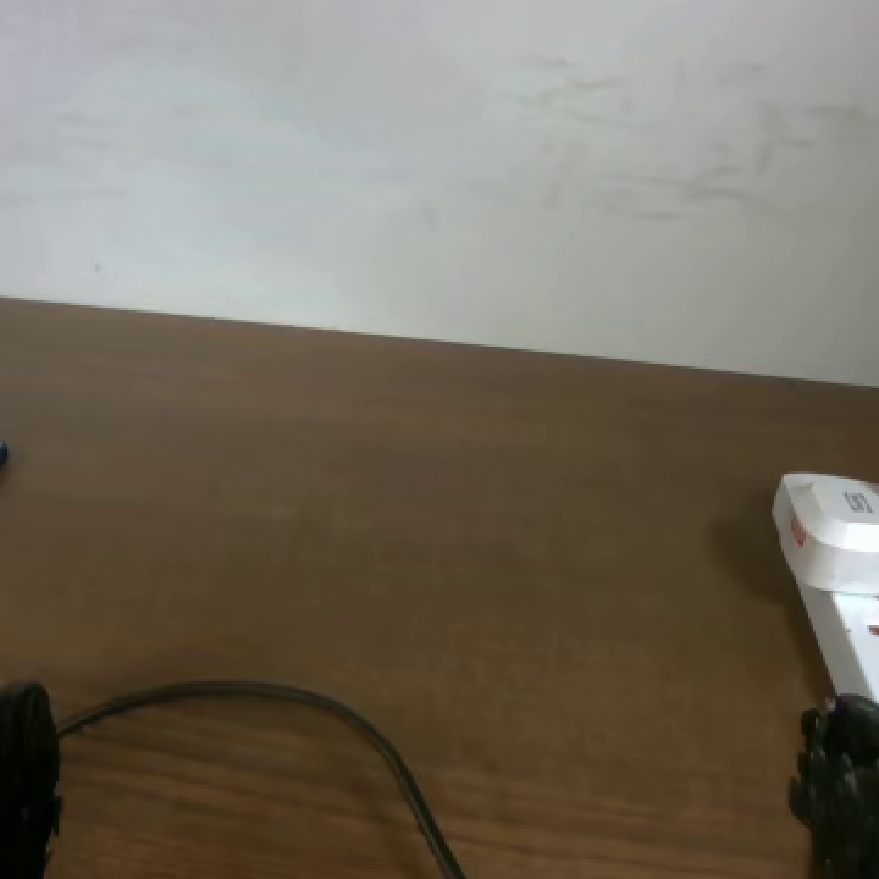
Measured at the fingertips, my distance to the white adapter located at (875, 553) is 30.5 centimetres.
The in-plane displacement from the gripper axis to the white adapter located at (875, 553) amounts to 18.4 centimetres to the right and 11.4 centimetres down.
